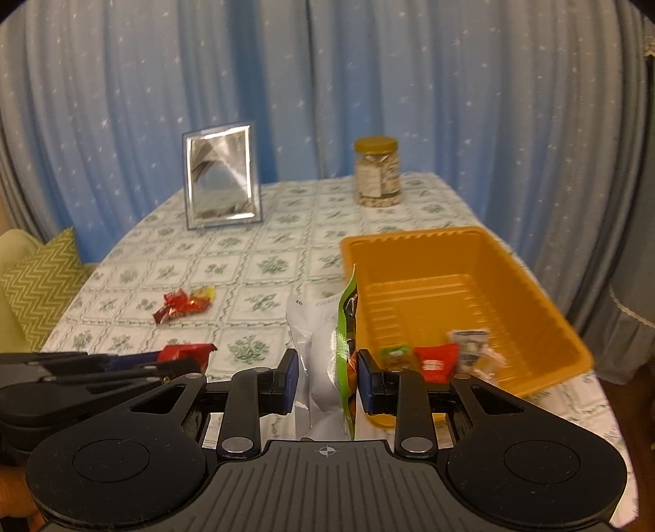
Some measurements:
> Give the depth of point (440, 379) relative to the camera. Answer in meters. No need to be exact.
0.26 m
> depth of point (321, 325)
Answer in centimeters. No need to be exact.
15 cm
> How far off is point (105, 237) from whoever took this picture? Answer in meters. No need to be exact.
1.04 m
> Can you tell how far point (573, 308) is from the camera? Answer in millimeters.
1118 mm
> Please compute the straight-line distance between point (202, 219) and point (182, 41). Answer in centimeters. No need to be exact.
59 cm
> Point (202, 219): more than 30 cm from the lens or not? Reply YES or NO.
YES
